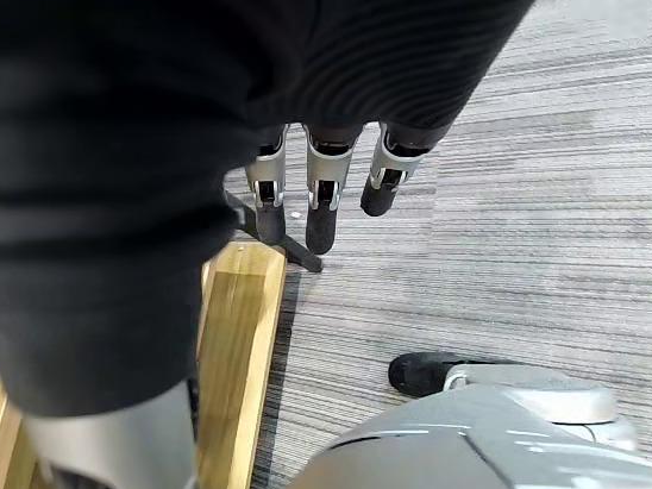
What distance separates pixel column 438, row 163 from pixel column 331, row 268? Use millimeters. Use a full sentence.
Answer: The estimated distance from pixel column 331, row 268 to pixel column 438, row 163 is 245 millimeters.
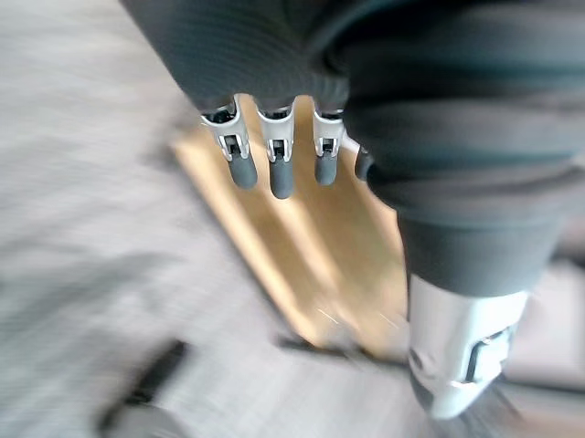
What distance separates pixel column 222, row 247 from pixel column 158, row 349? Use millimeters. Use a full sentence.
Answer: The estimated distance from pixel column 158, row 349 to pixel column 222, row 247 is 249 millimeters.
